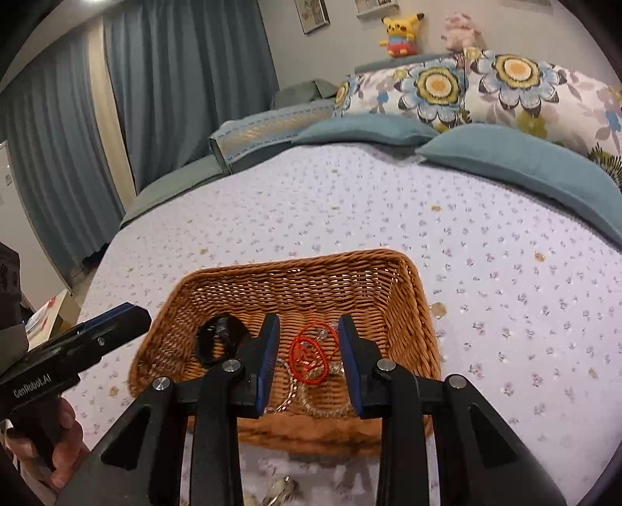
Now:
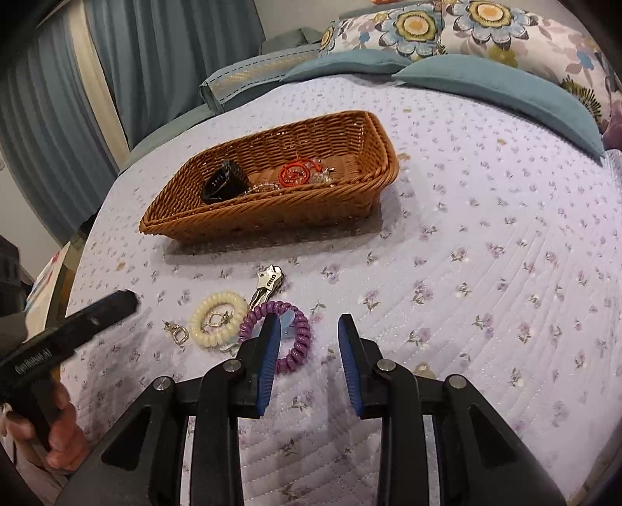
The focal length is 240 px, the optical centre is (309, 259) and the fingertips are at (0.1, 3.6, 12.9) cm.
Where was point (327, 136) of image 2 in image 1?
[350, 282]
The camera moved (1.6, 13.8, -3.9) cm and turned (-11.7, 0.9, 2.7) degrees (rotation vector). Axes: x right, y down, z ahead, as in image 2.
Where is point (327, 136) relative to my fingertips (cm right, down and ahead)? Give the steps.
Same point in image 1: (350, 282)
Lens distortion: too large to triangulate
Depth: about 29.7 cm
Right of the camera: about 2.4 cm
Down from the camera: about -16.8 cm
Offset = (right, down, depth) - fingertips = (2.4, -16.8, 29.7) - (0.1, 3.6, 12.9) = (2.3, -20.4, 16.8) cm
If I closed now, would that point be between the fingertips? no
